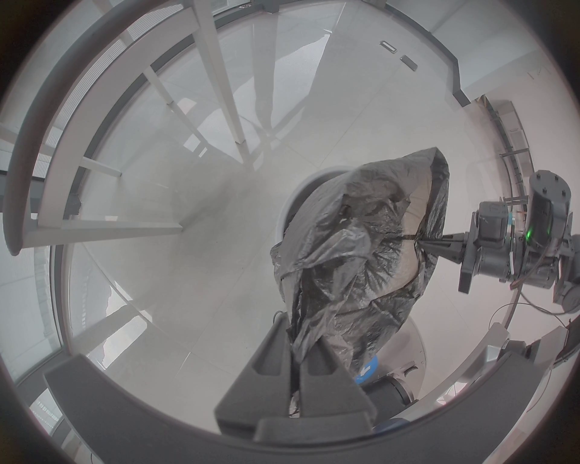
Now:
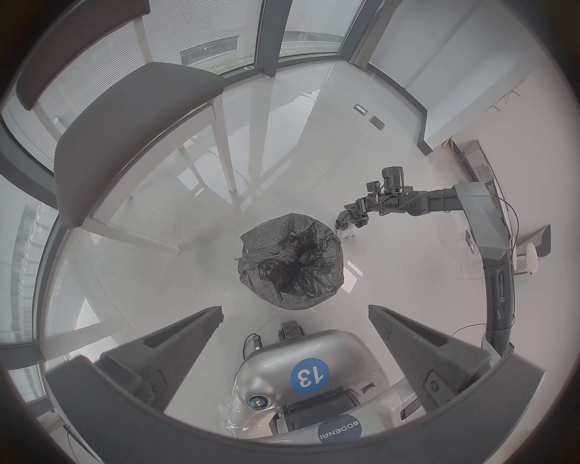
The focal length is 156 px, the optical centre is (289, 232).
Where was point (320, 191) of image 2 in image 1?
[355, 137]
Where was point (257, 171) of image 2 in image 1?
[270, 114]
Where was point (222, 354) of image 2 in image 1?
[248, 339]
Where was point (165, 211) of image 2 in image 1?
[160, 182]
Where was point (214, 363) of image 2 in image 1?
[239, 348]
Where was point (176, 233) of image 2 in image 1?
[176, 206]
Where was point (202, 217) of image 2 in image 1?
[205, 182]
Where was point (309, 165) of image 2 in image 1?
[337, 105]
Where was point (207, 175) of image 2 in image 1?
[206, 128]
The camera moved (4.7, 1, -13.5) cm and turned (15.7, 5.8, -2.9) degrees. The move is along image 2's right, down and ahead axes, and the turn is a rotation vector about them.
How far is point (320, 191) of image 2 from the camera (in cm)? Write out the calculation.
In image 1: (355, 137)
Lens distortion: too large to triangulate
Depth ≈ 70.1 cm
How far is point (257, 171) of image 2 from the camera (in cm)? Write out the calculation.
In image 1: (270, 114)
Lens distortion: too large to triangulate
Depth ≈ 65.4 cm
